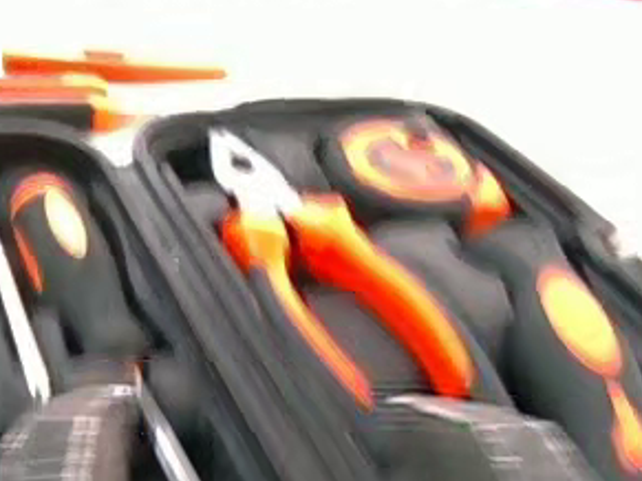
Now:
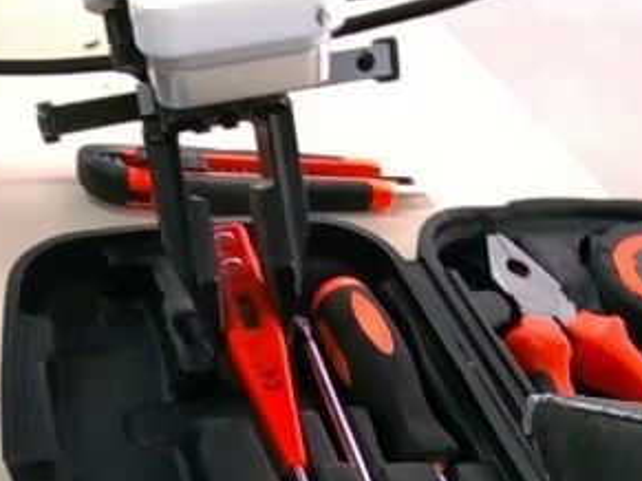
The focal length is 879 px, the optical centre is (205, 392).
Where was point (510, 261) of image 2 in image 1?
[234, 158]
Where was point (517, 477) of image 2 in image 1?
[216, 367]
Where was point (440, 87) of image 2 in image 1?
[195, 16]
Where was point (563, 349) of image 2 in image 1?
[282, 239]
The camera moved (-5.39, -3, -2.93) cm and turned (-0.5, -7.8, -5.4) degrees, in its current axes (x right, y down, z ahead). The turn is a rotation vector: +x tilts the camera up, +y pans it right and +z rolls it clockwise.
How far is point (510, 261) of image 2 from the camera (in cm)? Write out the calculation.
Match in image 1: (234, 158)
Lens distortion: small
Without the rotation = (234, 158) rotated by (0.5, 7.8, 5.4) degrees = (378, 156)
Disparity in x = 378 − 510 = -132 px
Pixels from centre = 378 − 205 = 173 px
Depth = (focal length × move right − pixels from centre × move ahead) / disparity = (879 × (-5.39) − 173 × (-2.93)) / (-132) = (-4737.81 − (-506.89)) / (-132) = -4230.92 / (-132) = 32.1 cm
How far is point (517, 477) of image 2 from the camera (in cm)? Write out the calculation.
Match in image 1: (216, 367)
Lens distortion: small
Without the rotation = (216, 367) rotated by (0.5, 7.8, 5.4) degrees = (339, 366)
Disparity in x = 339 − 517 = -178 px
Pixels from centre = 339 − 205 = 134 px
Depth = (focal length × move right − pixels from centre × move ahead) / disparity = (879 × (-5.39) − 134 × (-2.93)) / (-178) = (-4737.81 − (-392.62)) / (-178) = -4345.19 / (-178) = 24.4 cm
